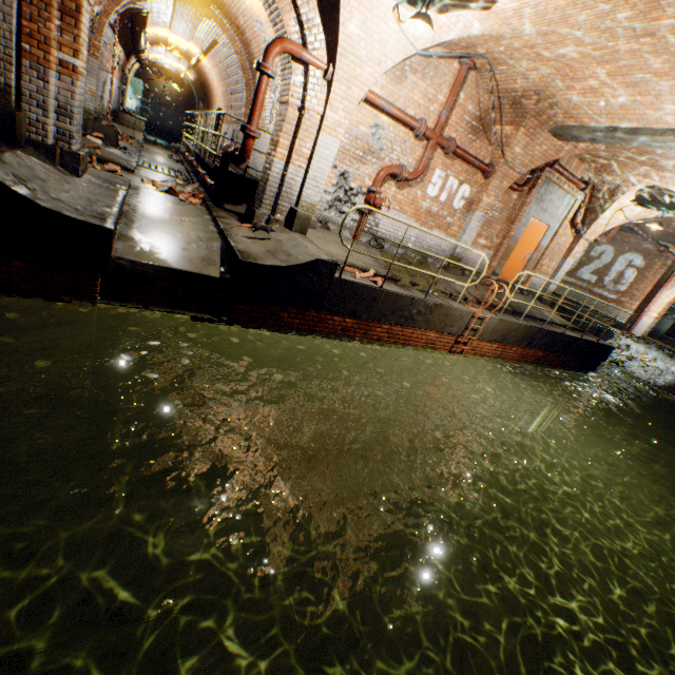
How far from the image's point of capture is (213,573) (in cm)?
585

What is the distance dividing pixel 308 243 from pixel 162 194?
4.17 metres

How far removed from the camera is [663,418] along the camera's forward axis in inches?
588

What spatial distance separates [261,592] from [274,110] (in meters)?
11.3

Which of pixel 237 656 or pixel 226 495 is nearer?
pixel 237 656

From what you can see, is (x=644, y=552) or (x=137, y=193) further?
(x=644, y=552)

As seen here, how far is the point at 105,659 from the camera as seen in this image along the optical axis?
15.0 feet

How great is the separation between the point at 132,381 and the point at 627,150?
1208cm

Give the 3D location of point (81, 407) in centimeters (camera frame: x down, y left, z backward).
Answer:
(114, 415, -548)

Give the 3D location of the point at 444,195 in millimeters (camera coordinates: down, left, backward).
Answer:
(-3766, -2842, -8961)

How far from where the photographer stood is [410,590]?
7.12 metres

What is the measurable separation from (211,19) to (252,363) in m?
10.9

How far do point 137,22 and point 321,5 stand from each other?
34.5 feet

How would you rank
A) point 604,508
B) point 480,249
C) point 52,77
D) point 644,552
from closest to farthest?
point 52,77 < point 480,249 < point 644,552 < point 604,508

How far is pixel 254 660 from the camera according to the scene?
5.21 m

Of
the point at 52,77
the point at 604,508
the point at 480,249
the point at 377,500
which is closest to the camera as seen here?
the point at 52,77

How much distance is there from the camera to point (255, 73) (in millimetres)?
10492

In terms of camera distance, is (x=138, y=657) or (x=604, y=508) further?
(x=604, y=508)

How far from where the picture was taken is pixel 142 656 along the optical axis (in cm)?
474

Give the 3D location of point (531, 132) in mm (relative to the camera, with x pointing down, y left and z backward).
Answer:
(-4846, -4572, -7973)

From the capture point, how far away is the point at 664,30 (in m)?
4.52

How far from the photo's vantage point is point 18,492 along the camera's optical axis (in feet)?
17.6

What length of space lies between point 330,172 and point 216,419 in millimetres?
5773
